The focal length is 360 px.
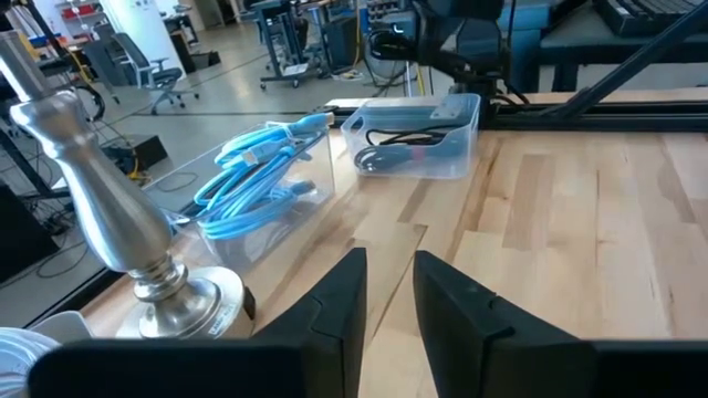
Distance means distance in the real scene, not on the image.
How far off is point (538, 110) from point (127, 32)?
5.06 metres

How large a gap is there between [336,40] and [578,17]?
141.20 inches

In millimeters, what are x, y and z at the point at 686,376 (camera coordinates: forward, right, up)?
(36, 33, -17)

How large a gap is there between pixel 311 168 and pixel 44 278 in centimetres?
215.5

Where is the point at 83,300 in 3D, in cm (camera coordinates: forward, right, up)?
(42.5, -32.8, -11.7)

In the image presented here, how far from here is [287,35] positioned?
4.31 metres

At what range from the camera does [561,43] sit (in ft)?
2.54

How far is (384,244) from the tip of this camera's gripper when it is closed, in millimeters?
328

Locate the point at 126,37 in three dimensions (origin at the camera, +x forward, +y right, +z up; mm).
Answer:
(4135, -2690, 1941)

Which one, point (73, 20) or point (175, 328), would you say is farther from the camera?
point (73, 20)

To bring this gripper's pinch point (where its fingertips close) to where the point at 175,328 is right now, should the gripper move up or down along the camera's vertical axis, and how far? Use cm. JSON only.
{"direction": "down", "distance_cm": 9.4}

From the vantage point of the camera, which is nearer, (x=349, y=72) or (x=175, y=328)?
(x=175, y=328)

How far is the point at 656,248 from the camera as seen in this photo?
354 millimetres

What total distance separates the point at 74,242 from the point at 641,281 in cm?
269.7

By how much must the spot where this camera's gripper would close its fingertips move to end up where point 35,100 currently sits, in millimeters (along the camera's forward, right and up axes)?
(118, -217, 85)

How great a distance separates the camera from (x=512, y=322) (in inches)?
2.50

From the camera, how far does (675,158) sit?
470mm

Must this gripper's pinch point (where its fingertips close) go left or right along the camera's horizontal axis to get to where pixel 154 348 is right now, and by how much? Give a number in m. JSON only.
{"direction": "left", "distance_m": 0.030}

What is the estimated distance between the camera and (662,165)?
1.514 ft

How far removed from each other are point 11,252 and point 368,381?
260.3 cm

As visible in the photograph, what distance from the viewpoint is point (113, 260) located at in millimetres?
282

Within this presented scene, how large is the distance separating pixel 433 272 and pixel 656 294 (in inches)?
13.31

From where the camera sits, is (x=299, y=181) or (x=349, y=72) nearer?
(x=299, y=181)

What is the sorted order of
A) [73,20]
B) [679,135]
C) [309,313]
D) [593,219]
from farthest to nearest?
[73,20], [679,135], [593,219], [309,313]

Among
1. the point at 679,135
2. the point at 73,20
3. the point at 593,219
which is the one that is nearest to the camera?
the point at 593,219

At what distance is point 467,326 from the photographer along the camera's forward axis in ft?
0.21

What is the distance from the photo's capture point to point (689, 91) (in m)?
0.60
